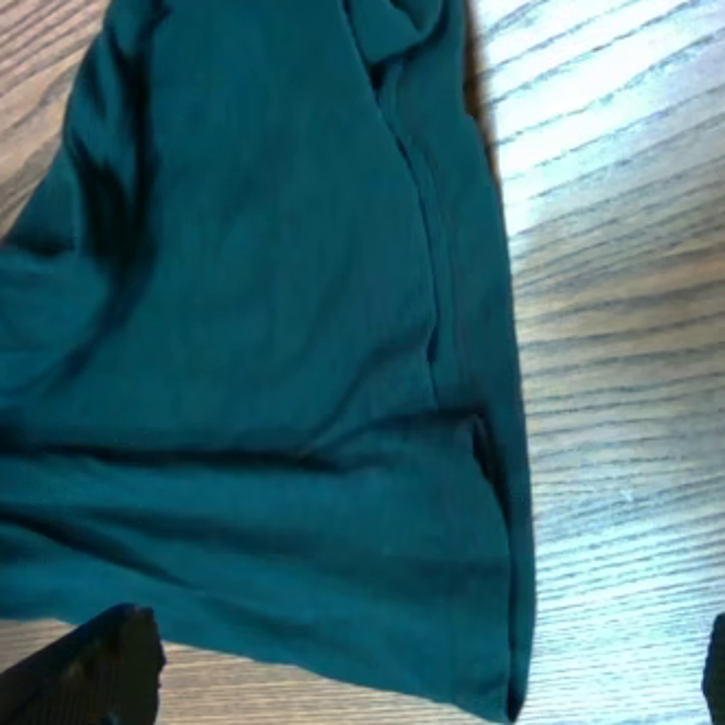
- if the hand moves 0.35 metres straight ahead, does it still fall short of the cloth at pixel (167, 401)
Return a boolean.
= False
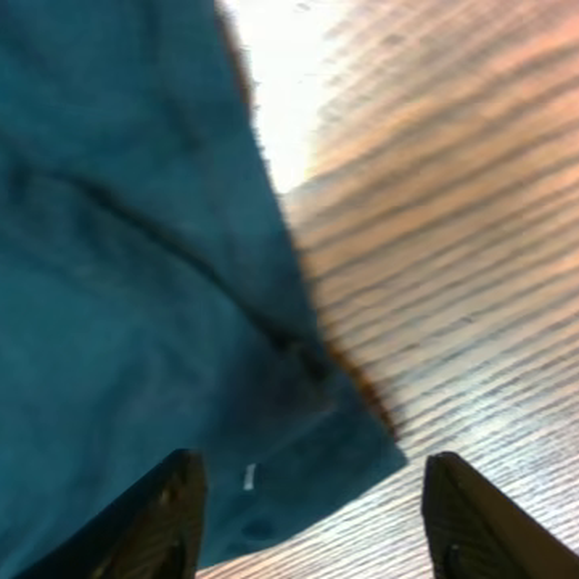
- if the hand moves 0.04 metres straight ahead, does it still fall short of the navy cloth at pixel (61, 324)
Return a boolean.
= True
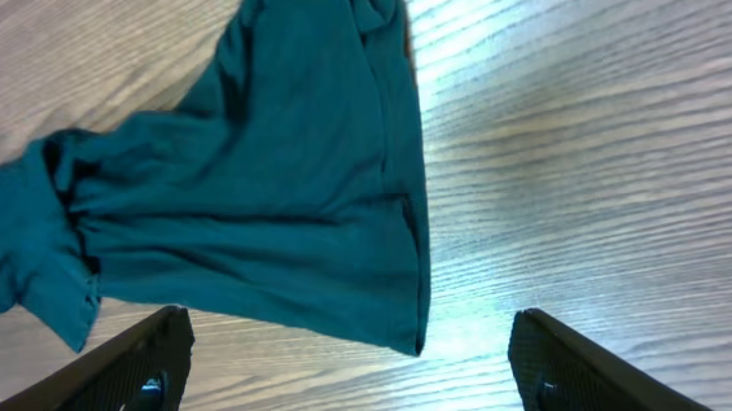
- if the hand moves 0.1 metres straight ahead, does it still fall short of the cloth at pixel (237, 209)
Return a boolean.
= True
